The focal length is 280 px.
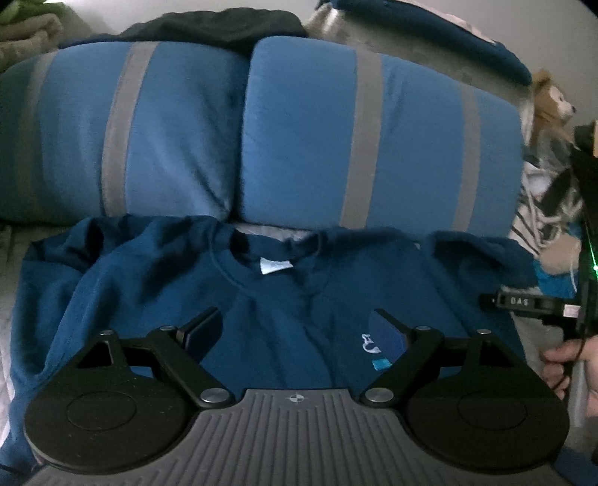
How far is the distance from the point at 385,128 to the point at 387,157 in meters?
0.045

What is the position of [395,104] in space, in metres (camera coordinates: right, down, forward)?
(0.152, -0.228, 0.372)

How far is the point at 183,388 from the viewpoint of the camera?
6.4 centimetres

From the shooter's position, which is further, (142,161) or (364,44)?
(364,44)

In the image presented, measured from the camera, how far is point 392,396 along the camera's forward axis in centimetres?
6.0

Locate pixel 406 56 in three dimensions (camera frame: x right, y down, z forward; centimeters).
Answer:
(22.4, -39.9, 43.8)

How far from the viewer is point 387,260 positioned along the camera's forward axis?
1.214ft

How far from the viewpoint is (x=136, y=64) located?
297 millimetres

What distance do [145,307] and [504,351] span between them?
287mm

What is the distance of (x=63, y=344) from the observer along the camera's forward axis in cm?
18.2

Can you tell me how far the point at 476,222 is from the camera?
0.456 m

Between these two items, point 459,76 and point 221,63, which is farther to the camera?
point 459,76

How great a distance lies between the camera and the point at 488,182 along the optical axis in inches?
16.92

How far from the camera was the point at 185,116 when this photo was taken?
0.338 meters

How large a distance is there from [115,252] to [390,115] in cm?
41.9

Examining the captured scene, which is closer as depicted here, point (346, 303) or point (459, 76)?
point (346, 303)

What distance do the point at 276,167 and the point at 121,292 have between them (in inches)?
10.38
